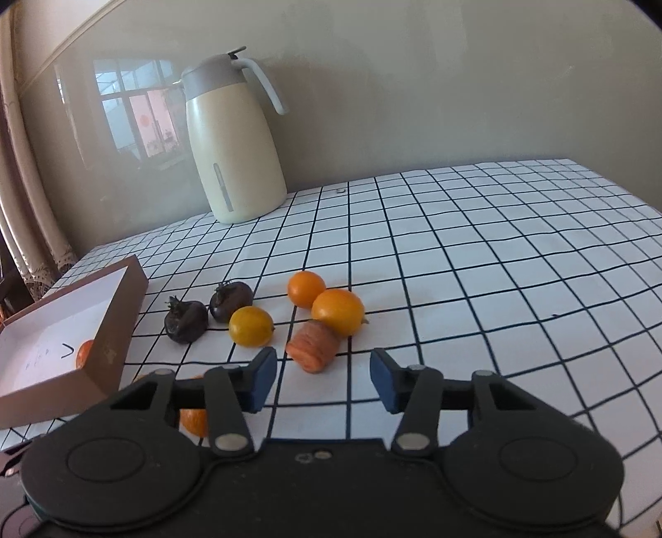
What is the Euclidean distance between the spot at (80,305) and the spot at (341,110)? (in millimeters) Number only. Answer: 515
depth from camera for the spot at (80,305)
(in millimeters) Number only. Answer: 340
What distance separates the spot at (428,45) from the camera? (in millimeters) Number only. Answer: 384
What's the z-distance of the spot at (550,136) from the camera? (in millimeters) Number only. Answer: 436
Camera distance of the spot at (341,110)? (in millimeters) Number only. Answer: 465
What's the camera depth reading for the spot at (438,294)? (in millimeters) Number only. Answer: 234
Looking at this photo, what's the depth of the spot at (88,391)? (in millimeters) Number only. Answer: 185
